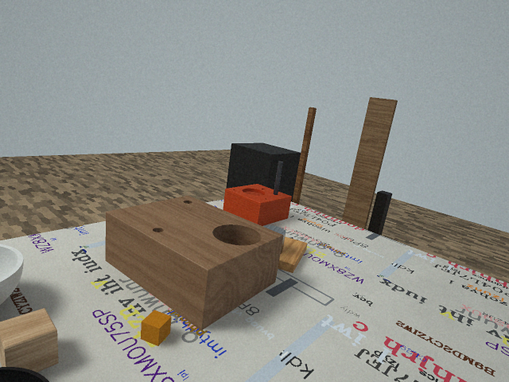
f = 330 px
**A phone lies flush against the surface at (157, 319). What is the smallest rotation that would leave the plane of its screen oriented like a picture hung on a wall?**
About 90 deg

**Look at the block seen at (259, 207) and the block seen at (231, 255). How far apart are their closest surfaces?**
About 0.115 m

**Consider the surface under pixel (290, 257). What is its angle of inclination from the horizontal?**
About 0 deg

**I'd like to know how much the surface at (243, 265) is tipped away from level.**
About 90 deg

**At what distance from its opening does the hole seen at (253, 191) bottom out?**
About 0.006 m

